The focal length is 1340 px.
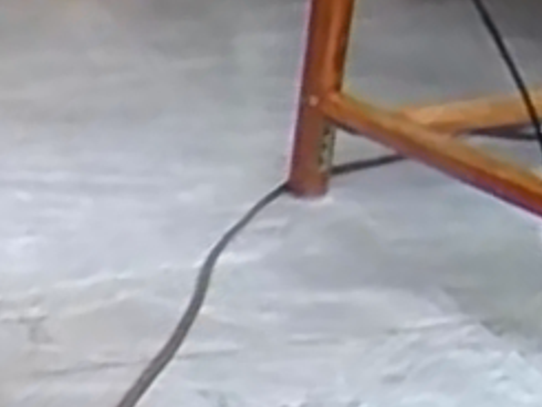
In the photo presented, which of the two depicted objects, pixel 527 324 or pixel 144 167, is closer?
pixel 527 324

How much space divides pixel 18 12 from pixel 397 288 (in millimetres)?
945

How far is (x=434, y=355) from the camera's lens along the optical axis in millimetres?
958

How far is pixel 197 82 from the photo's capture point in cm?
155.0

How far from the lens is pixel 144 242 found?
1101 millimetres

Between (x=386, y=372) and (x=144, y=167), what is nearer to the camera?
(x=386, y=372)

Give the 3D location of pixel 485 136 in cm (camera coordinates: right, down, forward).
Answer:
(18.1, -5.8, 116.3)

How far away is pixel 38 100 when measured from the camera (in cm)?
152.3

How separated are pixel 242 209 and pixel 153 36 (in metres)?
0.661

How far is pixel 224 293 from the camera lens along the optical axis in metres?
1.035

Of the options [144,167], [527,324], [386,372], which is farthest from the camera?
[144,167]

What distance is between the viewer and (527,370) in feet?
3.089

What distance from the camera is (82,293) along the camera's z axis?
1006 mm

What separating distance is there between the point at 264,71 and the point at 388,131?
2.157 feet

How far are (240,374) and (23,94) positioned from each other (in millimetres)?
720

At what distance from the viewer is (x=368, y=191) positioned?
123.3 cm

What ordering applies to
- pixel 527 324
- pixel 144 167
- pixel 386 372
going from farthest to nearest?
1. pixel 144 167
2. pixel 527 324
3. pixel 386 372

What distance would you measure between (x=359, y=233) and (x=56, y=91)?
53.8 cm

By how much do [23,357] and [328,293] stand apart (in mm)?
251

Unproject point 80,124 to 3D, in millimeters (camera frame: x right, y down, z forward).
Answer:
(-204, -84, 1435)

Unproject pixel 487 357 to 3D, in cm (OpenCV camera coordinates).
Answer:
(14.9, 10.5, 95.9)

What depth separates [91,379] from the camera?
0.890 meters
